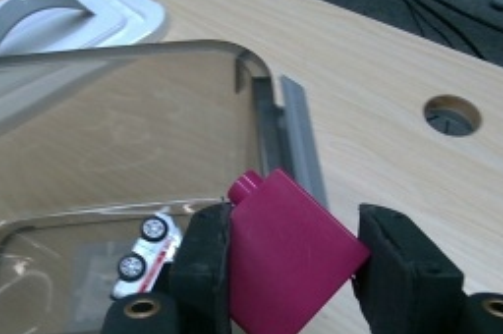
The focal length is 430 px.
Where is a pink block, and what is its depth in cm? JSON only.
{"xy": [297, 254], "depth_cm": 9.5}
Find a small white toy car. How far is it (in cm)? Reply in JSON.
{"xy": [142, 264], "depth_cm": 25.4}
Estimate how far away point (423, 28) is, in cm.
143.7
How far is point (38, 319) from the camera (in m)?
0.285
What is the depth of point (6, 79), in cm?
23.5
